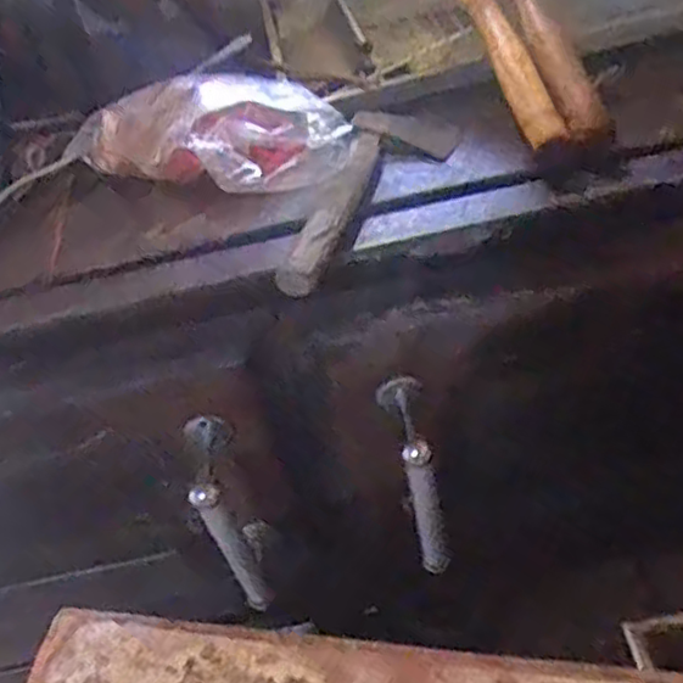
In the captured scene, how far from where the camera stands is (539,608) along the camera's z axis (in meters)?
0.942

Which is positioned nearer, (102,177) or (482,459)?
(102,177)

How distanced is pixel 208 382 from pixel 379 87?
325 millimetres

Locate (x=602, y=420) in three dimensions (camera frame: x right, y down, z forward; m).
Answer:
(0.279, 0.085, 0.832)

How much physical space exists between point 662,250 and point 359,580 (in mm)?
491

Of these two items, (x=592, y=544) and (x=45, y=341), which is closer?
(x=45, y=341)

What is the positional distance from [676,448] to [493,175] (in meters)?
0.415

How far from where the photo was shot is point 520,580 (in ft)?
3.059

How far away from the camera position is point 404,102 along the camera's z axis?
0.748m

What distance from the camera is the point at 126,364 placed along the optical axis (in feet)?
2.303

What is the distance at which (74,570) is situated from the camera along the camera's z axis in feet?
2.839

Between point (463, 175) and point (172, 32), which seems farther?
point (172, 32)

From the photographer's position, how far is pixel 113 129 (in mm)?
717

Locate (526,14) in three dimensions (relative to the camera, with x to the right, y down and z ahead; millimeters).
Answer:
(165, -291, 689)

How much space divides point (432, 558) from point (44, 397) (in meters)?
0.407

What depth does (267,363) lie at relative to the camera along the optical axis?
706mm

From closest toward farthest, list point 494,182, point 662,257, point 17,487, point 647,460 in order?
point 494,182 → point 662,257 → point 17,487 → point 647,460

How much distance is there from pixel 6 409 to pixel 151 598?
11.91 inches

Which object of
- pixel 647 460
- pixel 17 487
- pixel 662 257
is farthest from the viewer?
pixel 647 460

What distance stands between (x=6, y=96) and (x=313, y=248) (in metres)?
0.391

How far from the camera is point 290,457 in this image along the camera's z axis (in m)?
0.796

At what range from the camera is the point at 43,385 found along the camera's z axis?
2.291 feet

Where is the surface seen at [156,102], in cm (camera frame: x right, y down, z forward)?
(-17.3, -22.3, 73.0)
